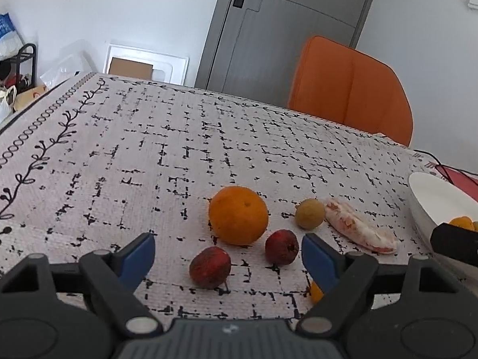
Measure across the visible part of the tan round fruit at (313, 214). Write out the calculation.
Actual size ≈ 2.7 cm
Edge pixels: (294, 214), (325, 214)
Size in the image = 325 - 294 = 31 px
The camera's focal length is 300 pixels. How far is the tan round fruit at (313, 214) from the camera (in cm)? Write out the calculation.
Distance from the camera = focal length · actual size / size in the image = 300 · 2.7 / 31 = 26.1 cm
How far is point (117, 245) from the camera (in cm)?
17.5
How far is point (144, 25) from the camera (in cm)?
147.2
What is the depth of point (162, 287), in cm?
16.1
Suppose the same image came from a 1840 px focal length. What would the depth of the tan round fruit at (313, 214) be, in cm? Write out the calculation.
Distance from the camera = focal length · actual size / size in the image = 1840 · 2.7 / 31 = 160.3 cm
